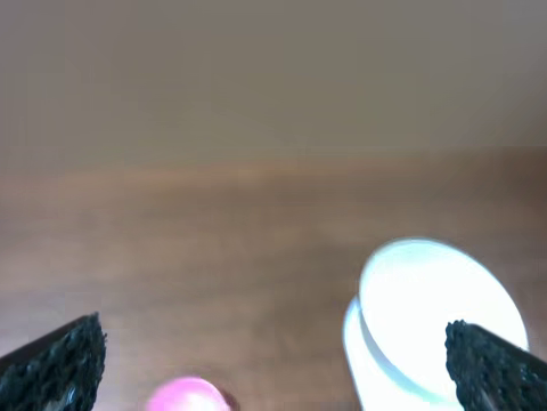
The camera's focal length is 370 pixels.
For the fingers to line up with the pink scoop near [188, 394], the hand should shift 9.4 centimetres left.
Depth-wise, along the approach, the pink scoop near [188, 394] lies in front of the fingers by 17.3 centimetres.
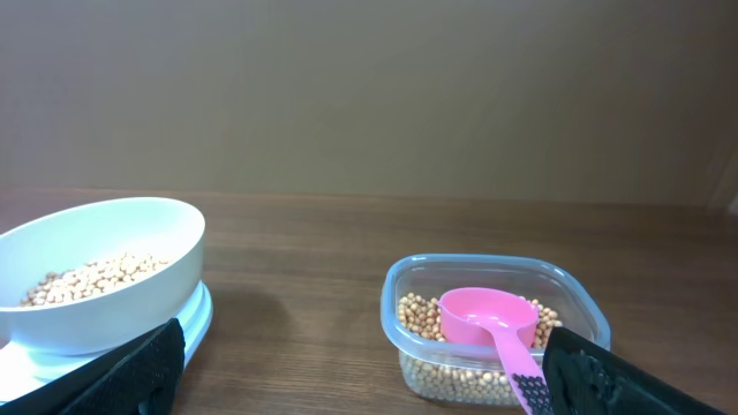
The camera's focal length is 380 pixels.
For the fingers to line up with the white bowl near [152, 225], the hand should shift 21.9 centimetres left.
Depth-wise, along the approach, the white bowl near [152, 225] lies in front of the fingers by 26.4 centimetres.
